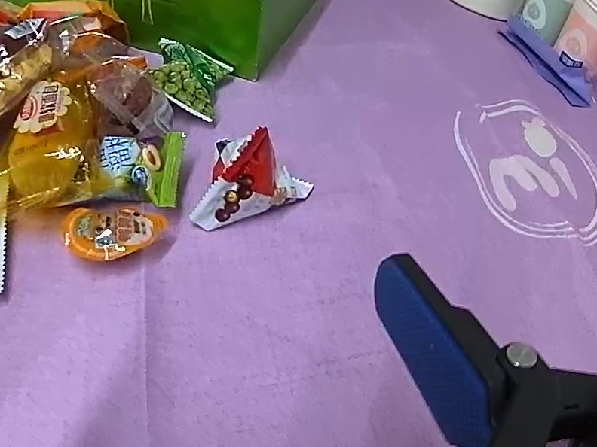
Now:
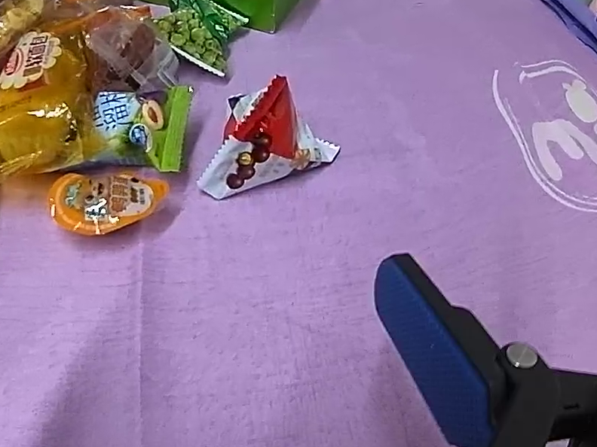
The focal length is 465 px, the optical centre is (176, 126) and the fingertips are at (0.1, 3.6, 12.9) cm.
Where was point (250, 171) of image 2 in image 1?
[235, 207]
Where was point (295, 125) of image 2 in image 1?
[274, 167]
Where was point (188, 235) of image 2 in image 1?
[182, 261]
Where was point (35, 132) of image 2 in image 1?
[50, 171]
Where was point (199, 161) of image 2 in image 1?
[190, 197]
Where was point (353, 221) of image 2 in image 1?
[326, 249]
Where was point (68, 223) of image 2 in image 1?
[80, 251]
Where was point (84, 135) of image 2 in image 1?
[93, 174]
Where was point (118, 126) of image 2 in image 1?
[122, 167]
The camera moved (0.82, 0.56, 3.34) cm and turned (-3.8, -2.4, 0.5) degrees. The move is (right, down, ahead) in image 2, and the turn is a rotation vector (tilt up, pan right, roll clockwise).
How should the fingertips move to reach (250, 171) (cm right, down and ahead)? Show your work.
In image 1: (235, 207)
Lens distortion: small
Without the rotation = (235, 207) rotated by (3.8, 2.4, -0.5) degrees = (255, 175)
Disparity in x = 255 - 250 = 5 px, too small to triangulate
Depth by eye ≈ 19.9 cm
Right of the camera = (x - centre x) · depth / focal length = (250 - 176) · 19.9 / 465 = 3.2 cm
Down from the camera = (y - centre y) · depth / focal length = (171 - 126) · 19.9 / 465 = 1.9 cm
Offset = (right, down, depth) - fingertips = (3.2, 1.9, 19.9) - (0.1, 3.6, 12.9) = (3.1, -1.7, 7.0) cm
Between the fingers? no
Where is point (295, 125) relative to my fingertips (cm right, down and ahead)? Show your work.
In image 1: (274, 167)
Lens distortion: too large to triangulate
Depth by eye ≈ 19.6 cm
Right of the camera = (x - centre x) · depth / focal length = (295 - 176) · 19.6 / 465 = 5.0 cm
Down from the camera = (y - centre y) · depth / focal length = (125 - 126) · 19.6 / 465 = 0.0 cm
Offset = (right, down, depth) - fingertips = (5.0, 0.0, 19.6) - (0.1, 3.6, 12.9) = (4.9, -3.6, 6.7) cm
Between the fingers? no
